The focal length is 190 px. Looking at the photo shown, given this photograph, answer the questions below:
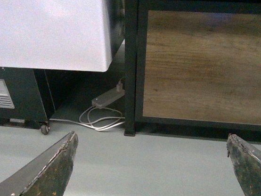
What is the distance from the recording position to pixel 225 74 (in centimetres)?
64.8

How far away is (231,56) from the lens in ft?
2.02

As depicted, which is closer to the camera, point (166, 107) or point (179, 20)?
point (179, 20)

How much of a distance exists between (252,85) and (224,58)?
0.509 ft

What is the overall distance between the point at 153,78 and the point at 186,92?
0.14 m

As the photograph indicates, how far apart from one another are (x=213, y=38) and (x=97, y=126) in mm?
621

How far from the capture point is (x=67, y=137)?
90 mm

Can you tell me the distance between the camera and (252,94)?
677 millimetres

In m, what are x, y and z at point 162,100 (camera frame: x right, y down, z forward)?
(0.127, 0.010, 0.739)

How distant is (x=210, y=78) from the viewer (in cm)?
66.5

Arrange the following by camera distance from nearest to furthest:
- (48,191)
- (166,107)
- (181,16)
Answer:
(48,191) → (181,16) → (166,107)

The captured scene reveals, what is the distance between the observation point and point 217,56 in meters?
0.62

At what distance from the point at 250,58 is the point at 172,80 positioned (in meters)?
0.26

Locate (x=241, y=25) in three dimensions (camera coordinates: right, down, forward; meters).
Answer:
(0.342, -0.222, 0.565)

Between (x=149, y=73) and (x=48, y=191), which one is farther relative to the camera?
(x=149, y=73)

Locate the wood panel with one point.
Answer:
(211, 64)

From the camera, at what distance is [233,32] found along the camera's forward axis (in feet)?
1.89

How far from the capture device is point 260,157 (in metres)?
0.08
